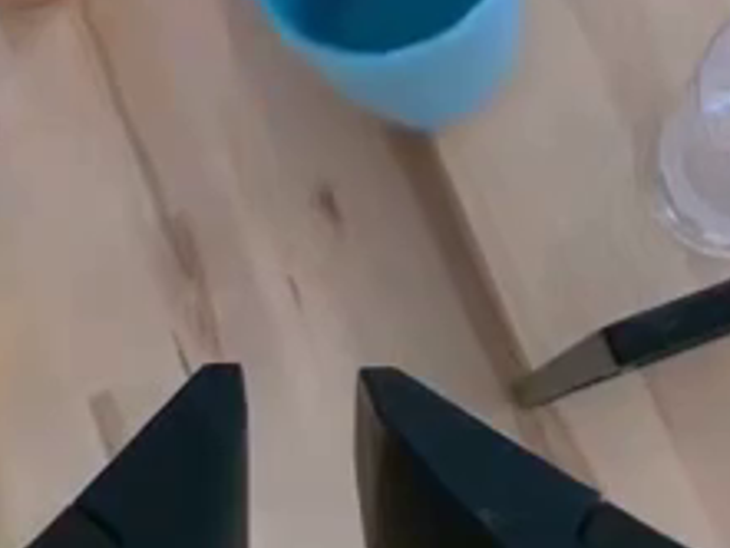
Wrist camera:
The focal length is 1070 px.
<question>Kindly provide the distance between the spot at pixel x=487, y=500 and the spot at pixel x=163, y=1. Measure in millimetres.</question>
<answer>Approximately 449 millimeters.</answer>
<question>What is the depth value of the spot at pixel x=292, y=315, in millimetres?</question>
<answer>The camera is 465 millimeters from the spot at pixel x=292, y=315.</answer>
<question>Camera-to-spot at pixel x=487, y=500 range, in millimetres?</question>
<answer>It's about 80 millimeters away.</answer>
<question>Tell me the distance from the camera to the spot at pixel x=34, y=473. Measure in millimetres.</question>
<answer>About 449 millimeters from the camera.</answer>
